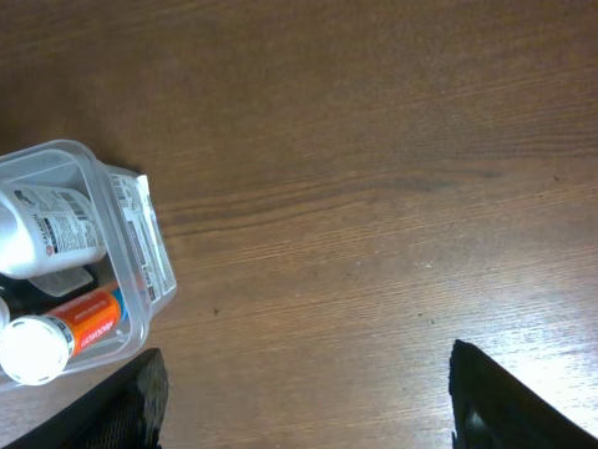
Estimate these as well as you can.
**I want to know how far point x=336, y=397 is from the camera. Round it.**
Point x=336, y=397 sits 34 cm from the camera.

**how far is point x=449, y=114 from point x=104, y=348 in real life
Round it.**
The estimated distance from point x=449, y=114 to point x=104, y=348 is 30 cm.

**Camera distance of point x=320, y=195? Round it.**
Point x=320, y=195 appears at a camera distance of 32 cm.

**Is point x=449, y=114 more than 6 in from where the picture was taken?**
Yes

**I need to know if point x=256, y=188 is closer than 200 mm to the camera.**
No

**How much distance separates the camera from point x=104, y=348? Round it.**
Measured from the camera, point x=104, y=348 is 25 cm away.

